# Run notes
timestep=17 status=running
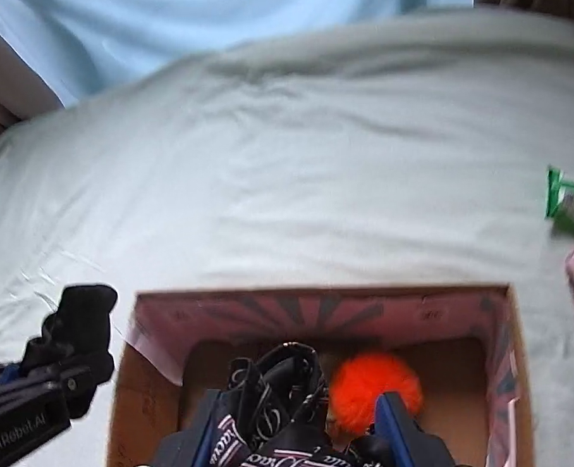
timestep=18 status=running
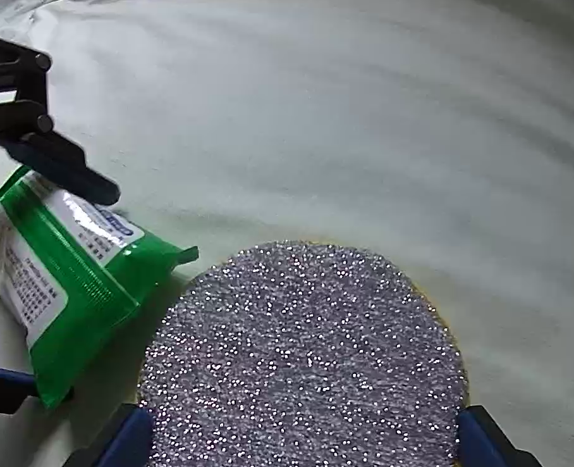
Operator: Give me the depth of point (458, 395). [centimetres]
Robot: About 9.6 cm.
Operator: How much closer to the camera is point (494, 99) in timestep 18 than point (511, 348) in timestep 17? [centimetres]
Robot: 4.9 cm.
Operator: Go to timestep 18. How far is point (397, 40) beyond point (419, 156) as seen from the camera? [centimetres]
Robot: About 5.4 cm.
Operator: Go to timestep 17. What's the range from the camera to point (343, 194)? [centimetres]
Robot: About 45.1 cm.
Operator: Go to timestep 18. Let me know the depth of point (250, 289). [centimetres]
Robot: About 12.0 cm.
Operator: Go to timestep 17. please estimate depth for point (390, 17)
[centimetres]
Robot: About 58.7 cm.
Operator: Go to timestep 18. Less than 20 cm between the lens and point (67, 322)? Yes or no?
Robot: Yes.
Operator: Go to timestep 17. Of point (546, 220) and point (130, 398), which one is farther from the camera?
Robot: Point (546, 220).
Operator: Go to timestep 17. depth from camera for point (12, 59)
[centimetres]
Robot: About 80.7 cm.
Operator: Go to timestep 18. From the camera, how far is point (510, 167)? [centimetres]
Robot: About 15.3 cm.
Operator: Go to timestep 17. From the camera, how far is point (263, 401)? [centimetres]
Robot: About 10.4 cm.
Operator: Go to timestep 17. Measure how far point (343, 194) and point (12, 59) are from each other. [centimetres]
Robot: About 102.3 cm.
